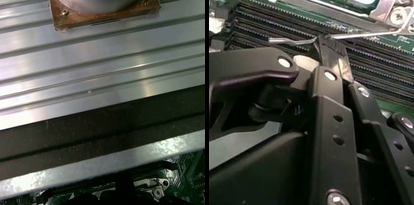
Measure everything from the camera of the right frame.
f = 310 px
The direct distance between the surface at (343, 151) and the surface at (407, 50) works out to 11.8 cm.
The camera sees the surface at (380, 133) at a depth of 9.9 cm.
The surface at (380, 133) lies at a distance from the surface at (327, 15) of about 9.4 cm.
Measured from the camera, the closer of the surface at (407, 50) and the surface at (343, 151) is the surface at (343, 151).
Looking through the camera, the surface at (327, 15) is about 17.1 cm away.
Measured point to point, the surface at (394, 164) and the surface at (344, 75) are 5.6 cm apart.
